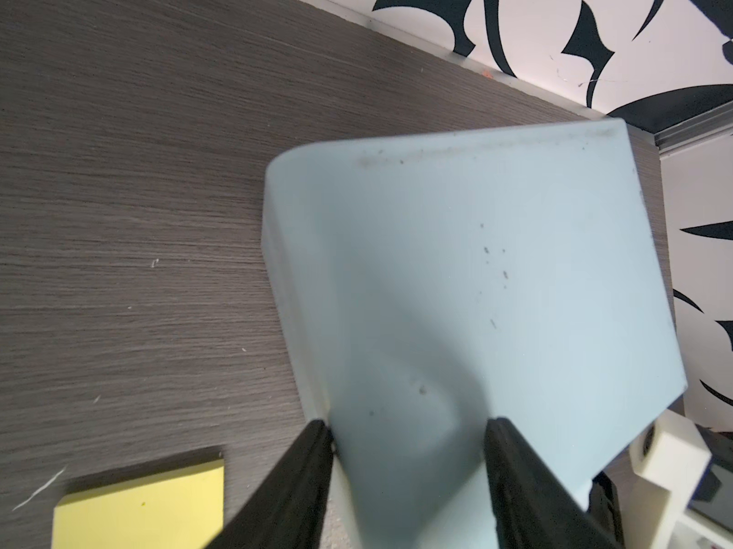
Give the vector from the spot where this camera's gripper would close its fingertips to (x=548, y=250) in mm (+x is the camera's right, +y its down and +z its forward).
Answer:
(57, -56, 12)

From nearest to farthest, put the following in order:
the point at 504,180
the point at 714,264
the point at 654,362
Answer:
the point at 504,180, the point at 654,362, the point at 714,264

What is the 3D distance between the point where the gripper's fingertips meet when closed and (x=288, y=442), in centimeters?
16.4

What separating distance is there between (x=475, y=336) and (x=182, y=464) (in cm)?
21.2

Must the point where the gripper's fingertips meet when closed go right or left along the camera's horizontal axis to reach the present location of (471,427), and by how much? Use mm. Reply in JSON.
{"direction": "right", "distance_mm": 20}

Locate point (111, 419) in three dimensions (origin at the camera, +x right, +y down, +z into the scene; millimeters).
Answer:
(-148, 79, 202)

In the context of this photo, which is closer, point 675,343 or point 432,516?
point 432,516

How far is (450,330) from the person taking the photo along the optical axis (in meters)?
0.089

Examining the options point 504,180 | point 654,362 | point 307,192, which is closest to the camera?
point 307,192

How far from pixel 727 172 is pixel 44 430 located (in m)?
0.818

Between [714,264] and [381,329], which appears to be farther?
[714,264]

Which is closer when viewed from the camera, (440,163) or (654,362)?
(440,163)

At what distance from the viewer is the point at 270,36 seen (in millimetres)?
253

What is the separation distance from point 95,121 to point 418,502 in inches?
10.55

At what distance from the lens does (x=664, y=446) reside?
132mm

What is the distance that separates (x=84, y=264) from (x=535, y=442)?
254mm

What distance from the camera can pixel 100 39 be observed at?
216mm

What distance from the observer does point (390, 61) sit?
28.9 centimetres

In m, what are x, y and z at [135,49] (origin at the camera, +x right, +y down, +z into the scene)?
(-0.154, -0.143, 0.222)

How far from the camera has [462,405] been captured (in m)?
0.088

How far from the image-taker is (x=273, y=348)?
23.4 cm

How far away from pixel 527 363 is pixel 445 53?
0.341 m

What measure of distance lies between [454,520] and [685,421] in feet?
0.466

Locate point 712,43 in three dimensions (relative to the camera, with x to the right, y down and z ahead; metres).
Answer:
(0.420, -0.264, 0.318)

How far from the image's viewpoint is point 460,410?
8.8 cm

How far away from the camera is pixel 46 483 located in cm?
19.1

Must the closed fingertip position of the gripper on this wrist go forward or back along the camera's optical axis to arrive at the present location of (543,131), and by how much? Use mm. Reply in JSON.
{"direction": "forward", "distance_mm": 18}
